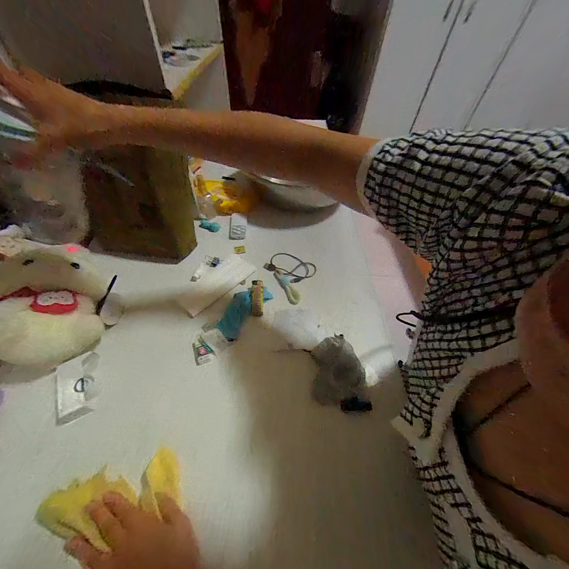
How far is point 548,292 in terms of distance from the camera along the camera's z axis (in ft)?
0.510

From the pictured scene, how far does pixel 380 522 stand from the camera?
11.38 inches

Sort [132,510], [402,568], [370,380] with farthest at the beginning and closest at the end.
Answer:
1. [370,380]
2. [132,510]
3. [402,568]

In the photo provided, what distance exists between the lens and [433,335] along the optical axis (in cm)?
24.6

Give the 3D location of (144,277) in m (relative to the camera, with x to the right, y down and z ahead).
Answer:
(-0.308, -0.014, 0.536)

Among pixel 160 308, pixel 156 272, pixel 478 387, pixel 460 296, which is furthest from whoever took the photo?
pixel 156 272

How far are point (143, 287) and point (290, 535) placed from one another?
0.483 m

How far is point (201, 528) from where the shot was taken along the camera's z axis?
0.960 ft

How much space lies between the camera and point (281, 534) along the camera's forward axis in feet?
0.950

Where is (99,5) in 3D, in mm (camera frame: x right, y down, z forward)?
(-291, -438, 385)

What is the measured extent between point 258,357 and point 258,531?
22.4 centimetres

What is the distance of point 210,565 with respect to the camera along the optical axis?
270mm

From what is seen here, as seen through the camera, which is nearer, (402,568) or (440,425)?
(440,425)

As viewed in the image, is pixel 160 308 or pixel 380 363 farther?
pixel 160 308

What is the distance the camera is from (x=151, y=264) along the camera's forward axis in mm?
573

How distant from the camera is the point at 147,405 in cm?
39.0

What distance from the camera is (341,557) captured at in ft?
0.891

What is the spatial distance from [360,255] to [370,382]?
0.280 m

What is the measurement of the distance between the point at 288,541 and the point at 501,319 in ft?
1.096

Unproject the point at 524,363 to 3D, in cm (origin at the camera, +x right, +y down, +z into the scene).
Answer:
(16.3, 5.3, 16.5)

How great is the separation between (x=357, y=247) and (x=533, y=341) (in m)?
0.436

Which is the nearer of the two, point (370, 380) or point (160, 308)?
point (370, 380)

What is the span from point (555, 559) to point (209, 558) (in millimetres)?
316
